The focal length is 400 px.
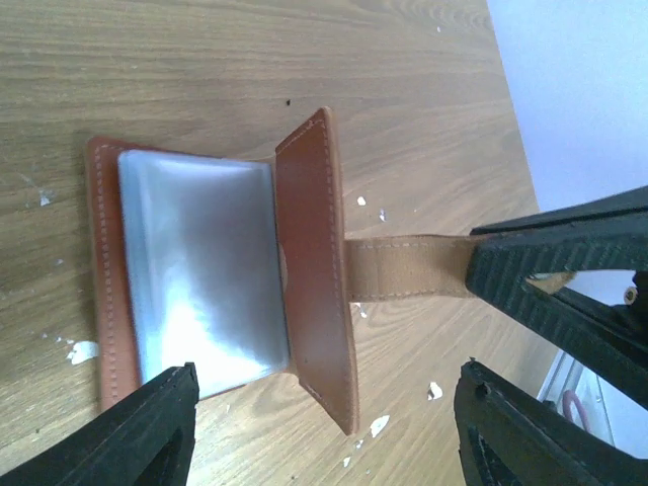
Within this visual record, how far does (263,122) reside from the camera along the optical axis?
207mm

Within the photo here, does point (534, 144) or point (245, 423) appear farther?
point (534, 144)

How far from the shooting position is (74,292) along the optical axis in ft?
0.451

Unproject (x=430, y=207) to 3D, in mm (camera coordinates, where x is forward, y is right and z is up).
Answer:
(317, 86, 32)

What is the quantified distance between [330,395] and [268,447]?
0.212ft

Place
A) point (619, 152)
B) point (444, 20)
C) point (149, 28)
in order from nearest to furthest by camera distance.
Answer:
point (149, 28)
point (444, 20)
point (619, 152)

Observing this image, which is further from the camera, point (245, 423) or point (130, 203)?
point (245, 423)

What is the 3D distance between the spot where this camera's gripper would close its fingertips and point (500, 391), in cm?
3.9

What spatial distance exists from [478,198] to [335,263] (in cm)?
30.1

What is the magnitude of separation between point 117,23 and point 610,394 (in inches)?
29.17

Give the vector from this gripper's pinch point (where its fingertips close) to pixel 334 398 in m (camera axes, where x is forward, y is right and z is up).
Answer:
(0.044, 0.004, -0.019)

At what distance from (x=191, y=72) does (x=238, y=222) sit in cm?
7.3

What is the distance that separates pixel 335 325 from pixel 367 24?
244 mm

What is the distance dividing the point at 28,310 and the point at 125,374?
39 millimetres

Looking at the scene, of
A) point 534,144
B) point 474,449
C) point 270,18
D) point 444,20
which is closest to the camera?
point 474,449

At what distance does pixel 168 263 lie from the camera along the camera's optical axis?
0.152 m

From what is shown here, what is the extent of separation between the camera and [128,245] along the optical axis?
14.7cm

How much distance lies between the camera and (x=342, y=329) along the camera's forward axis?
0.413 ft

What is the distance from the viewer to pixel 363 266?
0.397ft

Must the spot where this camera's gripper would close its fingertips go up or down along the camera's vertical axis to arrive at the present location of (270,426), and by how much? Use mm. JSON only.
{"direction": "down", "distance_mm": 51}

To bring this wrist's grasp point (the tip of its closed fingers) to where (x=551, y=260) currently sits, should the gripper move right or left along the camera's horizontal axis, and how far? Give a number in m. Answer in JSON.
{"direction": "right", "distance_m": 0.059}

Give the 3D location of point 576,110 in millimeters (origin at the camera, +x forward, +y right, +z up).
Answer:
(487, 315, 169)

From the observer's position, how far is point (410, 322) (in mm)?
277

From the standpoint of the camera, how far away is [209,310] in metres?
0.162

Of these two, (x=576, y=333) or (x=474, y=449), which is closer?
(x=474, y=449)

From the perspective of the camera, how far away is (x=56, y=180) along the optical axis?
0.452ft

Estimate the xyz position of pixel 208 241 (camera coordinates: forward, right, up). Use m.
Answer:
(0.164, -0.047, 0.002)
